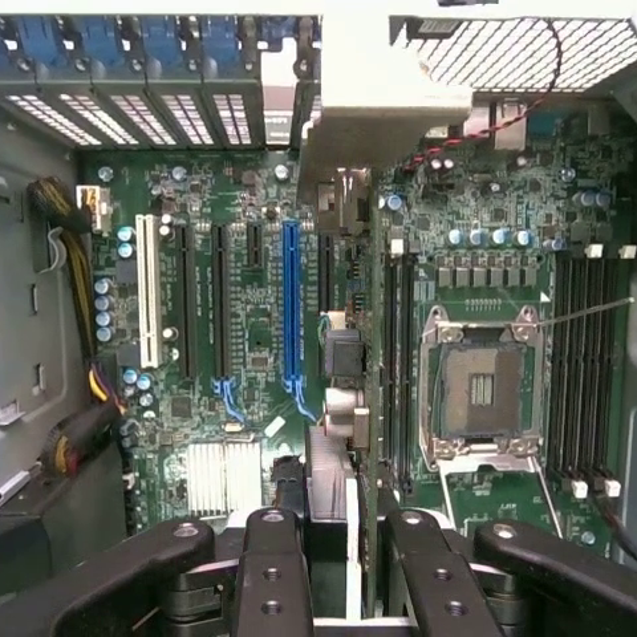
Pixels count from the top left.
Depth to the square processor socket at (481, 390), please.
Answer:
31.8 centimeters.
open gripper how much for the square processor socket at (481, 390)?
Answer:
5.2 centimeters.
